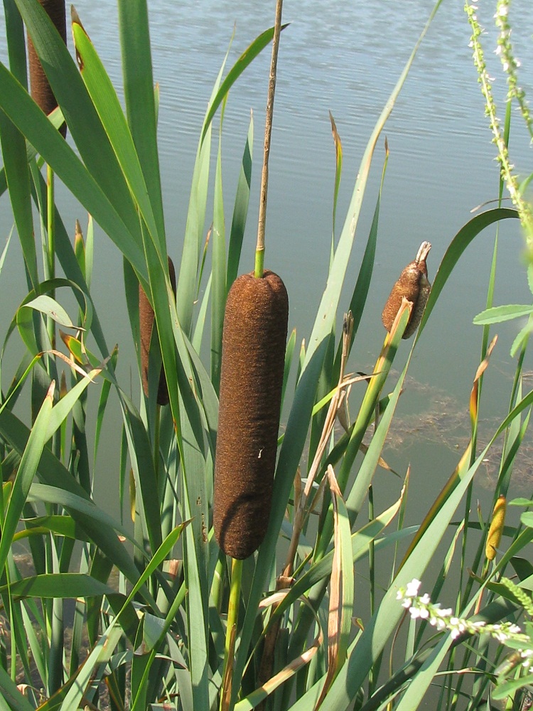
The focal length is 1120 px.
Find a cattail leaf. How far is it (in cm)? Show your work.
Pixel: (195, 222)
Edge pixels: (185, 331), (227, 50)
Apparent size = sqrt((227 - 185)^2 + (331 - 50)^2) = 284 px
Actual size ≈ 19.3 cm
Depth = focal length * actual size / apparent size = 1120 * 19.3 / 284 = 76.1 cm
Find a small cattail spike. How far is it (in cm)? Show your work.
Pixel: (410, 291)
Edge pixels: (402, 337), (427, 242)
Apparent size = sqrt((427 - 402)^2 + (337 - 242)^2) = 98 px
Actual size ≈ 6.6 cm
Depth = focal length * actual size / apparent size = 1120 * 6.6 / 98 = 75.4 cm
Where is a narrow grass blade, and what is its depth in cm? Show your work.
Pixel: (219, 264)
Edge pixels: (217, 390), (223, 102)
Apparent size = sqrt((223 - 217)^2 + (390 - 102)^2) = 288 px
Actual size ≈ 20.2 cm
Depth = focal length * actual size / apparent size = 1120 * 20.2 / 288 = 78.6 cm
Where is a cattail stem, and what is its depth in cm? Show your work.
Pixel: (50, 243)
Edge pixels: (47, 165), (52, 347)
Apparent size = sqrt((52 - 47)^2 + (347 - 165)^2) = 182 px
Actual size ≈ 12.4 cm
Depth = focal length * actual size / apparent size = 1120 * 12.4 / 182 = 76.3 cm
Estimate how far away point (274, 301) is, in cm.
62.1
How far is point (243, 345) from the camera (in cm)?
63.1
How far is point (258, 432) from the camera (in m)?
0.65
